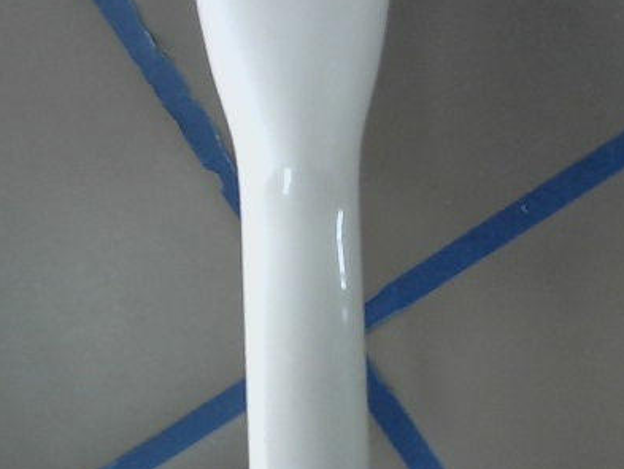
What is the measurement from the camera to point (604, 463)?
0.247 m

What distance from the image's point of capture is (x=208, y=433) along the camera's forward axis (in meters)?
0.239

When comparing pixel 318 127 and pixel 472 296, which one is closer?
pixel 318 127

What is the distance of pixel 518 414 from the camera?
0.799 feet

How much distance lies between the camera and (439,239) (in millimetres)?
235

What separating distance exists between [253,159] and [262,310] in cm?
2.7

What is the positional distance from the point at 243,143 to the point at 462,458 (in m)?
0.158

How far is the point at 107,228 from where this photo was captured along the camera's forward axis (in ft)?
0.750

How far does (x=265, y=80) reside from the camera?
124 mm

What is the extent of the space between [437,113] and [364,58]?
105mm

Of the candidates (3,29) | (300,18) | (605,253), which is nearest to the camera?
(300,18)

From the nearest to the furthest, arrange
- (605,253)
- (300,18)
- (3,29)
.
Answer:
(300,18) < (3,29) < (605,253)

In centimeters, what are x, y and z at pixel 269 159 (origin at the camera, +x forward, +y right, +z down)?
(12.7, -0.7, -1.3)

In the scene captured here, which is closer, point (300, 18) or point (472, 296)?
point (300, 18)

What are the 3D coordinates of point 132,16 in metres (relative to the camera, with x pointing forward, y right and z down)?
(0.219, -0.054, -0.065)

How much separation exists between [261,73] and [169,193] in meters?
0.111

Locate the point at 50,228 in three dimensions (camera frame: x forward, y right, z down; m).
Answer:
(0.228, -0.083, -0.002)

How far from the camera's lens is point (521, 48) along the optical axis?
0.750ft

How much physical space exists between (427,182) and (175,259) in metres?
0.083

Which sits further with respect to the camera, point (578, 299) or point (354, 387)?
point (578, 299)

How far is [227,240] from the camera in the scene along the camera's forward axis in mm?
231

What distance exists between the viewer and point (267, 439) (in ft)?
0.433

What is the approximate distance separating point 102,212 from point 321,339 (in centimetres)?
12.3
